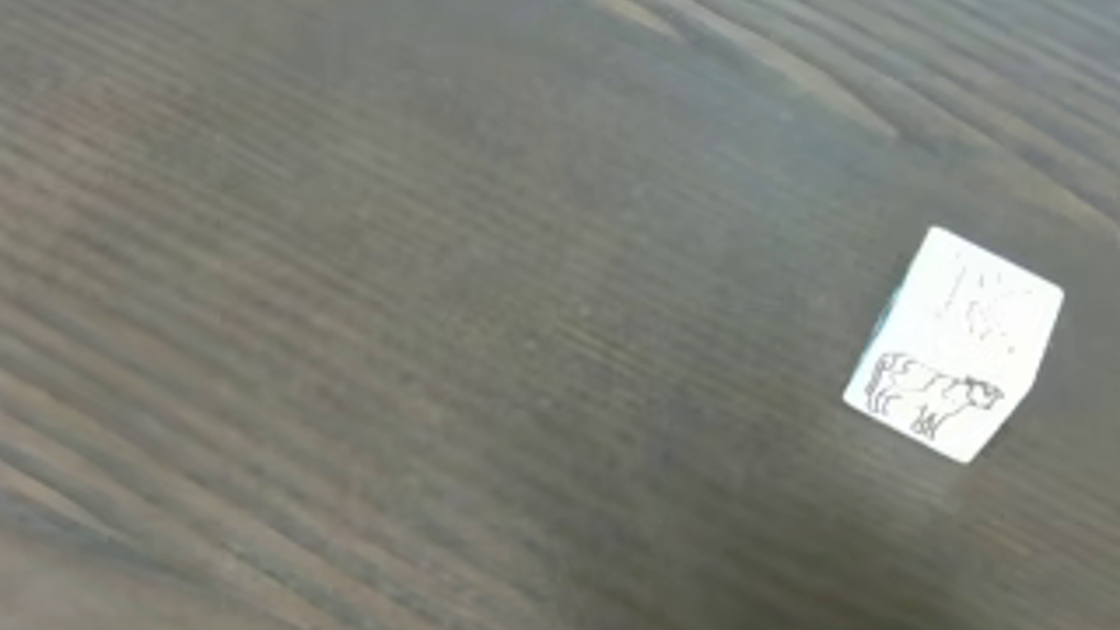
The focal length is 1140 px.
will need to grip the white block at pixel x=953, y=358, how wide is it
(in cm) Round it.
I'd put it at 3 cm.
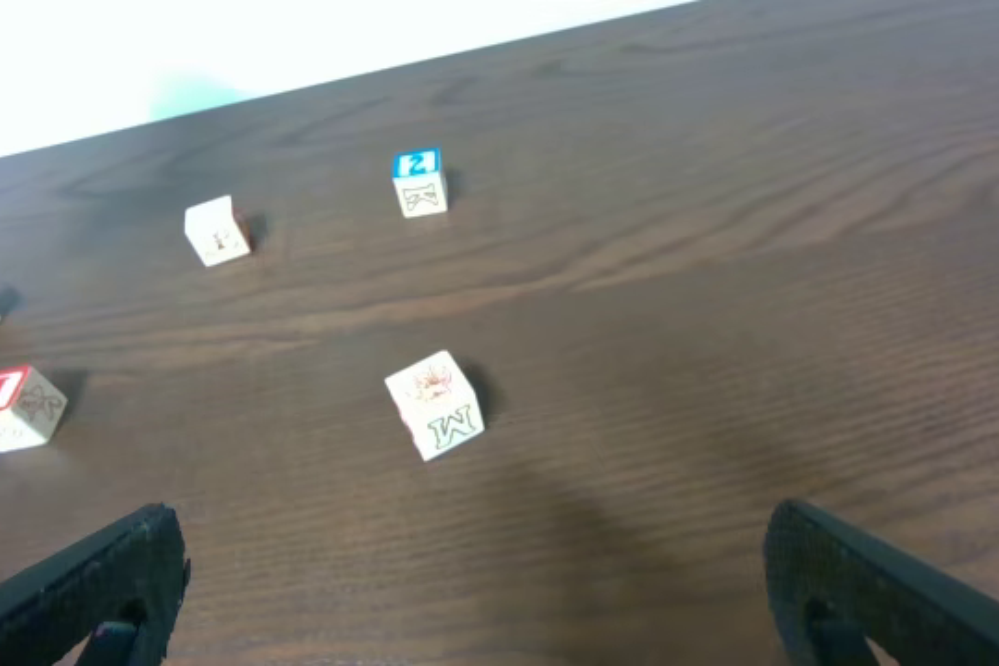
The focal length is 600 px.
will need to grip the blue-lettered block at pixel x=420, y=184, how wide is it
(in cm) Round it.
I'd put it at 3 cm.
